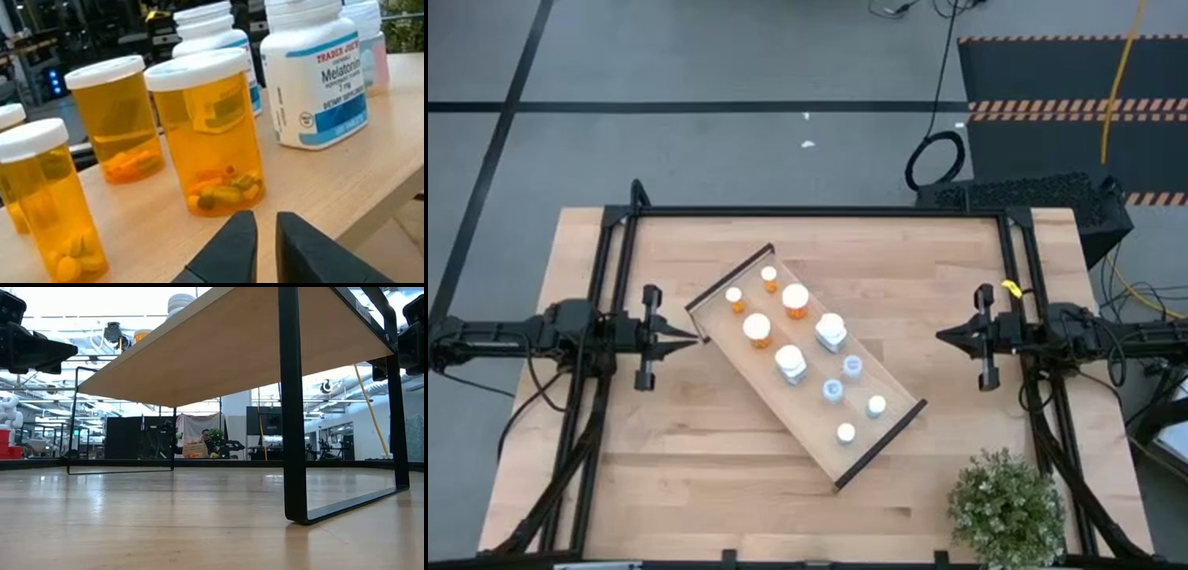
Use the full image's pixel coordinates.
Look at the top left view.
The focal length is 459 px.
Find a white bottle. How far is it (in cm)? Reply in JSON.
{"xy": [320, 65], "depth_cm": 24.0}
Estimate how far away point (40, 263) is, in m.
0.21
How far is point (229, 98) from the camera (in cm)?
19.6
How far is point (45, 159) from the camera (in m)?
0.16
